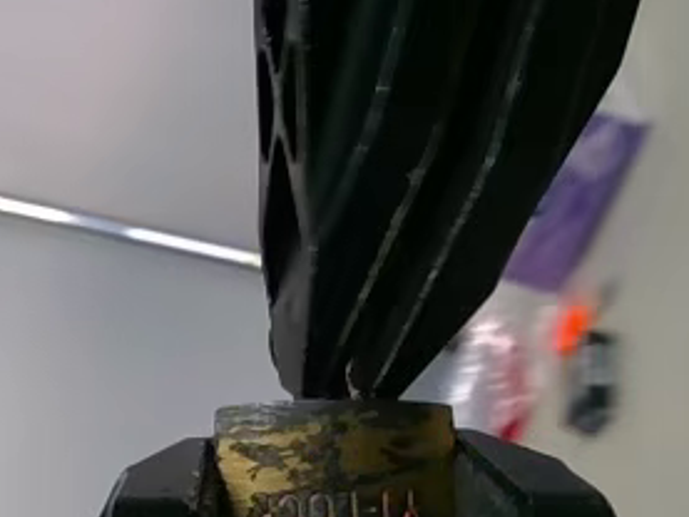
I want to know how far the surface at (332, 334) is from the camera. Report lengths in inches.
I'd say 4 inches.
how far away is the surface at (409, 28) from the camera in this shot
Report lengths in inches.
It's 3 inches away.
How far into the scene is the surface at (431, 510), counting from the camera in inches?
It's about 4 inches away.
